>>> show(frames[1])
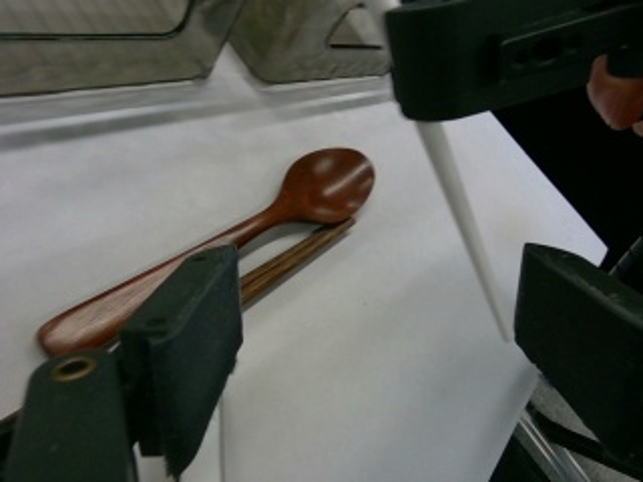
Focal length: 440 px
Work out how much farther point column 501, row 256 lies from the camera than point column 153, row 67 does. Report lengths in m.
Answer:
approximately 0.109m
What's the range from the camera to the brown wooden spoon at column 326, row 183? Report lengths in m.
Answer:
approximately 0.229m
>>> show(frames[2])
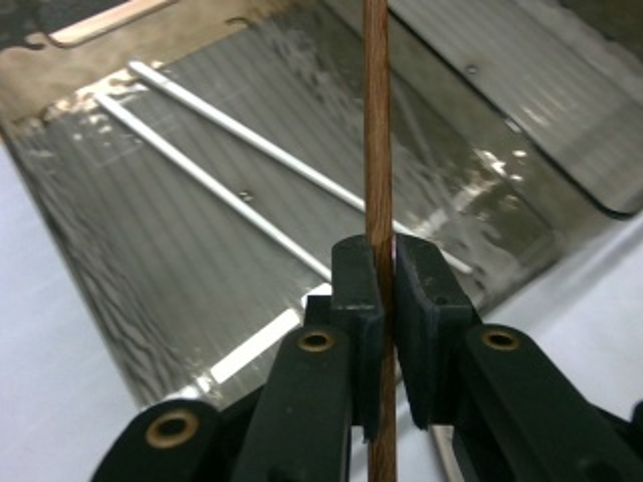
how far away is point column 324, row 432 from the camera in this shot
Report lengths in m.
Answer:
approximately 0.052m
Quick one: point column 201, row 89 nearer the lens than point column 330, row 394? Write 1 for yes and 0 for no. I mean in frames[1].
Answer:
0
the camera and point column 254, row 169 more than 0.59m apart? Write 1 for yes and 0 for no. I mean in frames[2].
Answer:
0
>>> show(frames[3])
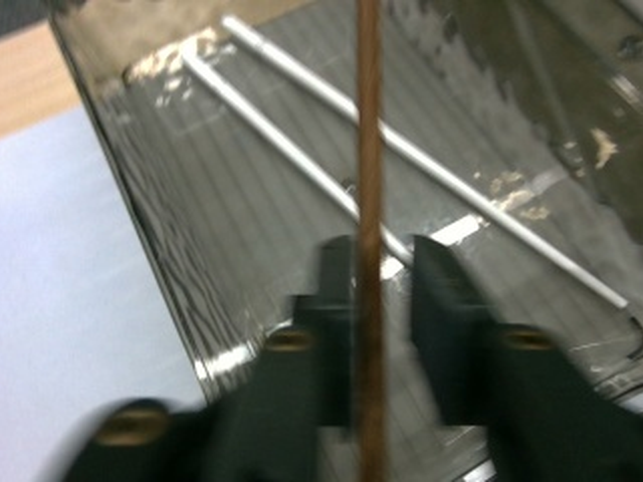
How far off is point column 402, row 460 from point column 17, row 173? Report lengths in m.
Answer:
approximately 0.227m
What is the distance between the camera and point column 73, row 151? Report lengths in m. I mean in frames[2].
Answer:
approximately 0.265m
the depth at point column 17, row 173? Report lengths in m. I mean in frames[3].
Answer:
approximately 0.226m
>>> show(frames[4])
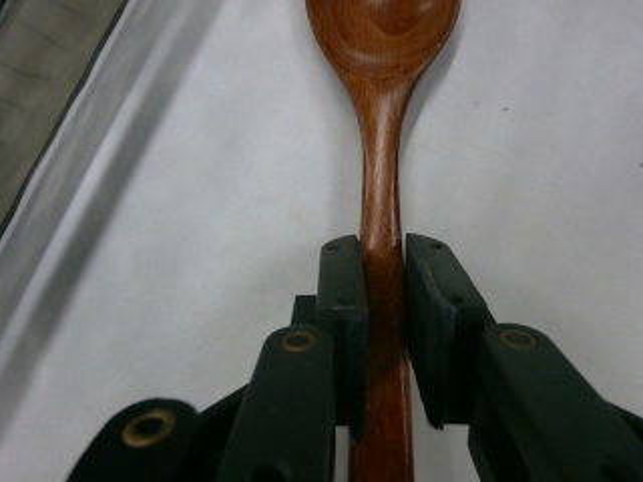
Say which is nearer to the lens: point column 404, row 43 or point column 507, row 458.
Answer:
point column 507, row 458
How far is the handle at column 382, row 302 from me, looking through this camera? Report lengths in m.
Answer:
approximately 0.090m
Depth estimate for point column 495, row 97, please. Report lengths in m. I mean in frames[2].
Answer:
approximately 0.279m
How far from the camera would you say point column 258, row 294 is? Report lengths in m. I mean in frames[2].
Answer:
approximately 0.229m
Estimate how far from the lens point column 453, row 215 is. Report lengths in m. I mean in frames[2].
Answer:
approximately 0.241m
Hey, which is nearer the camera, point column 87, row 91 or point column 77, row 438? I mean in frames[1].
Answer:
point column 77, row 438
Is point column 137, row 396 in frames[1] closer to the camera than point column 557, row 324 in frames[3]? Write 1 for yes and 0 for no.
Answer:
1
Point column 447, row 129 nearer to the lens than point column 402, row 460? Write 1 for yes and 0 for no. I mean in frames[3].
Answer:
0
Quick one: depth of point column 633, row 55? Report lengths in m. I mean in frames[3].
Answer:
approximately 0.225m
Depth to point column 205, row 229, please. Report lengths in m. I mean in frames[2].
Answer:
approximately 0.244m
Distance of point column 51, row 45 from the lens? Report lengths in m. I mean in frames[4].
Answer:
approximately 0.104m
